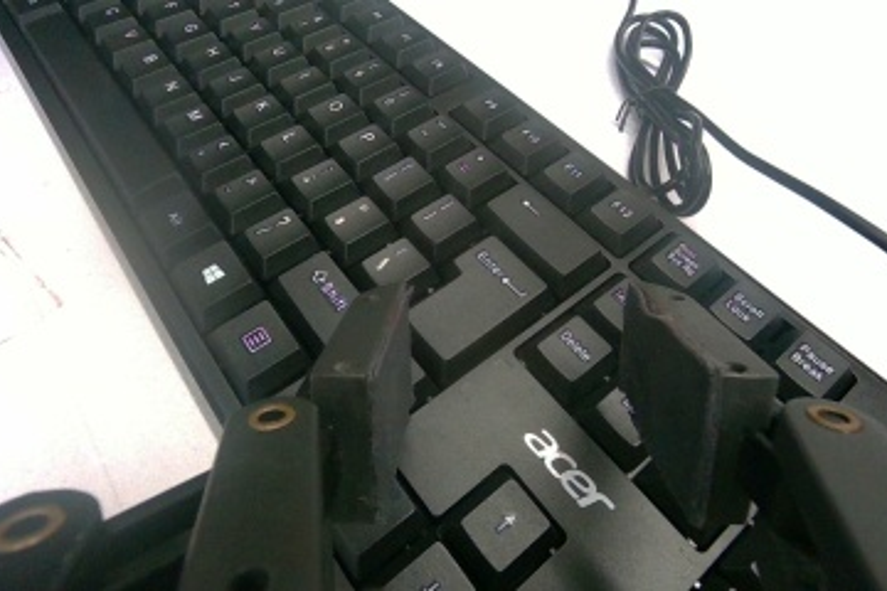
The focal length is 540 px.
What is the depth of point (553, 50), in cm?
23.3
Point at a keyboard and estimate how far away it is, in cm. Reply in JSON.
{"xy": [311, 166], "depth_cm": 16.0}
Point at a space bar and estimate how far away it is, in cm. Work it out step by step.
Location: (131, 153)
Edge pixels: (74, 117), (120, 88)
Apparent span = sqrt((120 - 74)**2 + (117 - 88)**2) = 54 px
Physical span ~ 1.7 cm
Depth = focal length * physical span / apparent span = 540 * 1.7 / 54 = 17.0 cm
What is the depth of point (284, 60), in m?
0.18
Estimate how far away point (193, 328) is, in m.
0.13
